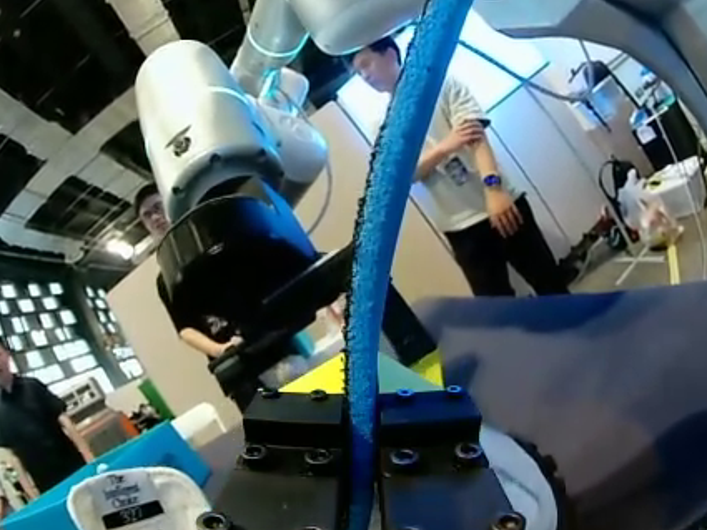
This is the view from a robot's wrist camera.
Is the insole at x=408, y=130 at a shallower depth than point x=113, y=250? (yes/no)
Yes

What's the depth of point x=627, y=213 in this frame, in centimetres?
Roughly 168.4 cm

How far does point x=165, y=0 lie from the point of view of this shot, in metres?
Roughly 3.402 m

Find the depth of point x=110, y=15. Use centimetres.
Roughly 319.1 cm

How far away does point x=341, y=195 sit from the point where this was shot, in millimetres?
Roughly 2076 mm

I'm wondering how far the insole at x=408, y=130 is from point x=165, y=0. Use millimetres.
Roughly 5642 mm

